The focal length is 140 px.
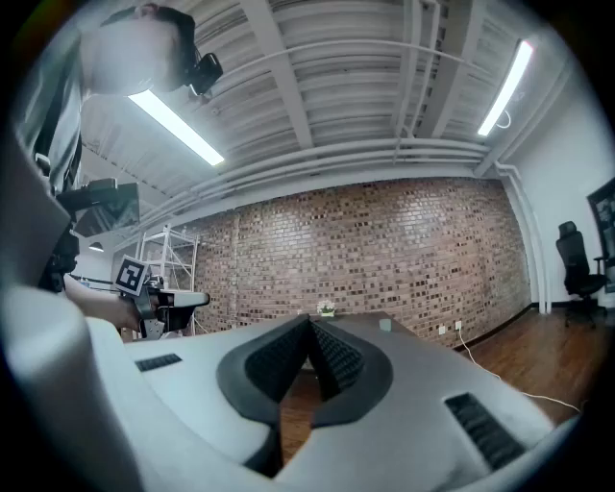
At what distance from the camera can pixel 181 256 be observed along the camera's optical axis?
2.182 m

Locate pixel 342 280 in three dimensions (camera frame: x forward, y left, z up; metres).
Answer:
(1.571, -0.384, -0.425)

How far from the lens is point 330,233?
68.16 inches

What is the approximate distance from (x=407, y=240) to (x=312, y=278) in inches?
47.59

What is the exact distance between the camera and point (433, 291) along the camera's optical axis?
1.304m

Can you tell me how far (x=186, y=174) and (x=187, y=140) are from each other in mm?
911

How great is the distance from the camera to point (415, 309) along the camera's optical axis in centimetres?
130.8

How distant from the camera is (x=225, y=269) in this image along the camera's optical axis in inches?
75.66

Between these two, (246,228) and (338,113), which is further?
(246,228)

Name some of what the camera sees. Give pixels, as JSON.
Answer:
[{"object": "cup", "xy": [384, 324]}]

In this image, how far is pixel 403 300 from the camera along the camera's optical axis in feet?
4.496

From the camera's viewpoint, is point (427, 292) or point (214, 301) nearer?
point (427, 292)

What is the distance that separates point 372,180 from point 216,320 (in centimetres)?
296.5

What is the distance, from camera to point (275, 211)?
1971 mm

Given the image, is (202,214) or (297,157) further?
(202,214)

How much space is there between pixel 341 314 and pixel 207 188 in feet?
8.557

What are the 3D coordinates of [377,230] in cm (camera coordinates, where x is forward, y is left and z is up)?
(162.0, -81.6, 14.4)

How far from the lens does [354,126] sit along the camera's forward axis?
1532 millimetres
